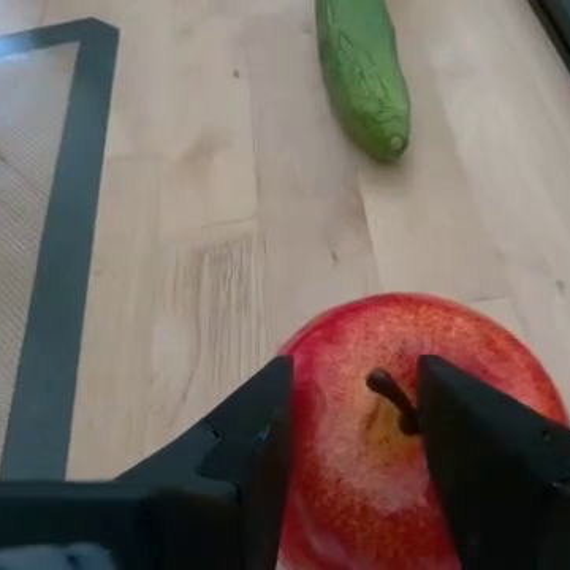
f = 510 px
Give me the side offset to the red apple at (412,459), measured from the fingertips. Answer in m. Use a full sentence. Measured sideways from the fingers, the position of the red apple at (412,459) is 0.011 m to the right.
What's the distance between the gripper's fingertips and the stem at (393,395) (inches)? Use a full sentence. Measured from the fingertips, the stem at (393,395) is 0.4 in away.
